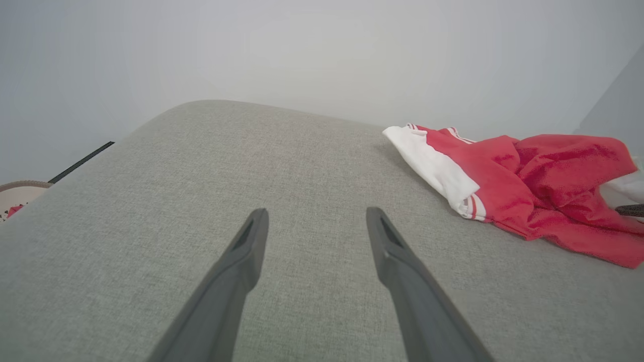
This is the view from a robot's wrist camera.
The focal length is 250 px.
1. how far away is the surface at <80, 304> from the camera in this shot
170mm
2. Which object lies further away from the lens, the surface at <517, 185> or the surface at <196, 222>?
the surface at <517, 185>
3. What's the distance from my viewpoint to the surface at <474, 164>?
276mm
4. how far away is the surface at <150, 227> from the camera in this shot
217mm
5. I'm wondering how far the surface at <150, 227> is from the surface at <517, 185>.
366mm
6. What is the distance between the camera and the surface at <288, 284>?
189mm
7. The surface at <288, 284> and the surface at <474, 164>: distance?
236mm
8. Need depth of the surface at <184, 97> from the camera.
678mm
